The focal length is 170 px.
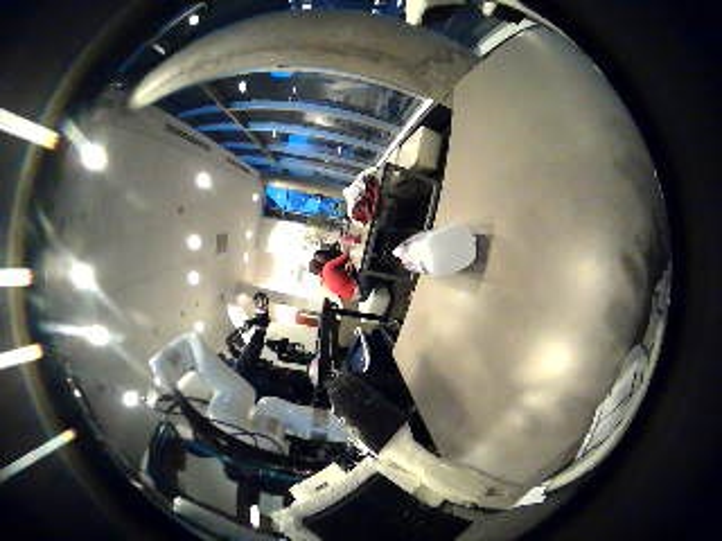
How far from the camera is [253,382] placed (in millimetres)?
816

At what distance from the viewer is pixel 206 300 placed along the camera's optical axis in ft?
11.485

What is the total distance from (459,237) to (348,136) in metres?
3.715

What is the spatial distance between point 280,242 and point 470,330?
22.399 ft

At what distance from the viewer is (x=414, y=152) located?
1602 millimetres

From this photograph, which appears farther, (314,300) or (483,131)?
(314,300)

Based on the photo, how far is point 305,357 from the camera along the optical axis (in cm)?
115.7

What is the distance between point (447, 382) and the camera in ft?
0.855

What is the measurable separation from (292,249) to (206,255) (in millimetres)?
3175

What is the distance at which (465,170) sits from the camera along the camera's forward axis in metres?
0.332

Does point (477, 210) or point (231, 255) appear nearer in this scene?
point (477, 210)

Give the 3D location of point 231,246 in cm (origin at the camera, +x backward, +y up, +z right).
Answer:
(-445.6, 61.4, -394.6)

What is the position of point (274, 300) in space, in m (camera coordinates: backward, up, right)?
(-6.152, -1.331, -3.328)

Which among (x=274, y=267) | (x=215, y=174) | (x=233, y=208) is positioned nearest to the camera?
(x=215, y=174)

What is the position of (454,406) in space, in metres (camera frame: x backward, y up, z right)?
(-0.220, -0.248, 0.168)

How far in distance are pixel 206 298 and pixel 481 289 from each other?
543.3 centimetres

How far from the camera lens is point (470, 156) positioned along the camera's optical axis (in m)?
0.315

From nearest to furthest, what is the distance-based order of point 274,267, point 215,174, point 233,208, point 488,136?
point 488,136 < point 215,174 < point 233,208 < point 274,267

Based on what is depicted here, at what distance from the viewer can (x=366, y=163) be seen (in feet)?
13.298

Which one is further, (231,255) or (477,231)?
(231,255)

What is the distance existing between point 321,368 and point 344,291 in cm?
140.2

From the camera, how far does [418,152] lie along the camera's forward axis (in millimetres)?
1509

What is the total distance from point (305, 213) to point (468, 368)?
678.2cm
